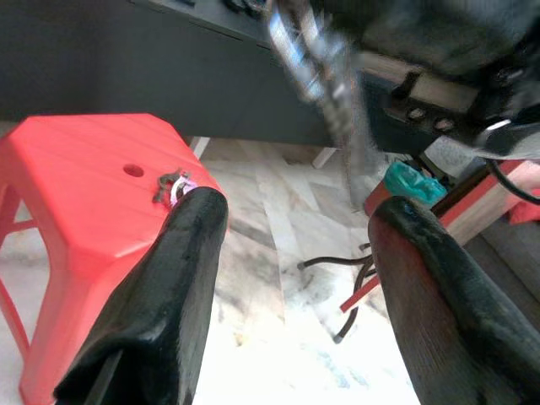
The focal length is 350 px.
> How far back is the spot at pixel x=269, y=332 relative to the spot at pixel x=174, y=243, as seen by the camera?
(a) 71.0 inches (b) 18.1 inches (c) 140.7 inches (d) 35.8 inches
(d)
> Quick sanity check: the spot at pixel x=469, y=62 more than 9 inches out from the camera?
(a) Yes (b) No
(b)
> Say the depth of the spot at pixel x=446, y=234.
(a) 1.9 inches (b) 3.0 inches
(b)
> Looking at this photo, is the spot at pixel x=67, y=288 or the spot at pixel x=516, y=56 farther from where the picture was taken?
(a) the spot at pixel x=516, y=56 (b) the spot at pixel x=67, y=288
(b)
